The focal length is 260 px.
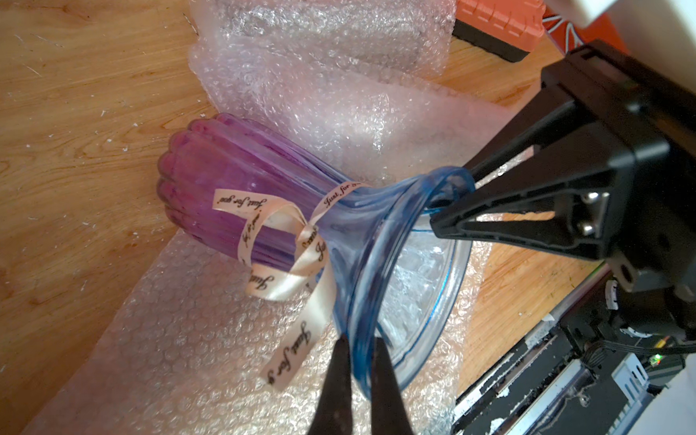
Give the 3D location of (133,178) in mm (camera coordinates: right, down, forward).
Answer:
(-209, -36, 270)

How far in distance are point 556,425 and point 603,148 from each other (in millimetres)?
324

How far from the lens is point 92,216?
257 millimetres

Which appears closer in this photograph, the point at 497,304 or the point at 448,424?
the point at 448,424

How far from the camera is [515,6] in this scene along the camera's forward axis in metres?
0.36

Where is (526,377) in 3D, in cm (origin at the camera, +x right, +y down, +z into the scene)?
(19.4, 16.2, 28.5)

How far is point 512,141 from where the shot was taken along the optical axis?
0.367ft

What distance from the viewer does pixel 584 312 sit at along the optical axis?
30.8cm

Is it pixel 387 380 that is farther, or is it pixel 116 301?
pixel 116 301

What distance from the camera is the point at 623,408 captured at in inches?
11.47

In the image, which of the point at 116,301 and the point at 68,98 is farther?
the point at 68,98

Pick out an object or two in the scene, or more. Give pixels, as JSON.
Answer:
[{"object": "vase", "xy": [234, 186]}]

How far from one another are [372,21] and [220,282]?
0.904ft

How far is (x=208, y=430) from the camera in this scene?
0.23 m

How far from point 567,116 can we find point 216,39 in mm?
267

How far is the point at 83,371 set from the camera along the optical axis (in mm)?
228

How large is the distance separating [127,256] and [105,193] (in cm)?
6.4

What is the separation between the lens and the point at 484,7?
13.87 inches
